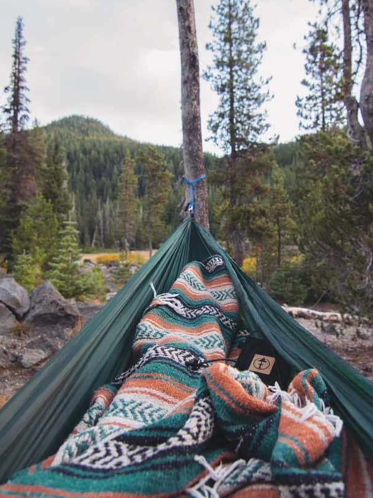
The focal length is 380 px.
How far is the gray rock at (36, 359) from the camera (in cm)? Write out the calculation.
Edge pixels: (20, 356), (48, 356)
Real span ≈ 25.5 cm
Span in the image = 48 - 20 = 28 px
Distance = focal length · real span / span in the image = 380 · 25.5 / 28 = 346.1 cm
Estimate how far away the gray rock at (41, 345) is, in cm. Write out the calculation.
Edge pixels: (29, 340), (56, 351)
Real span ≈ 29.0 cm
Span in the image = √((56 - 29)² + (351 - 340)²) = 29 px
Distance = focal length · real span / span in the image = 380 · 29.0 / 29 = 380.0 cm
